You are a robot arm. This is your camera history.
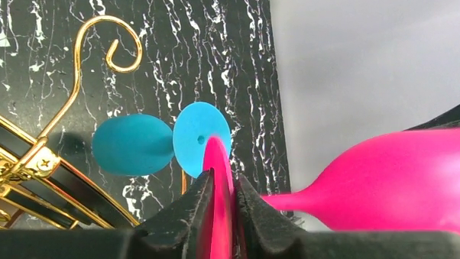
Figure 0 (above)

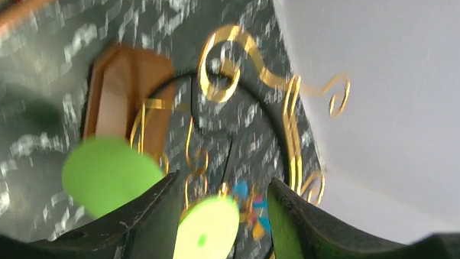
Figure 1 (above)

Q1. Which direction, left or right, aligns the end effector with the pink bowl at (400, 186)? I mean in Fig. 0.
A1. Right

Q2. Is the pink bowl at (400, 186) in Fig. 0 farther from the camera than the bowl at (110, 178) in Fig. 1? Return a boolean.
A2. False

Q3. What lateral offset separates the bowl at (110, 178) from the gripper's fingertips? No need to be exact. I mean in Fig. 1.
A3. Left by 4in

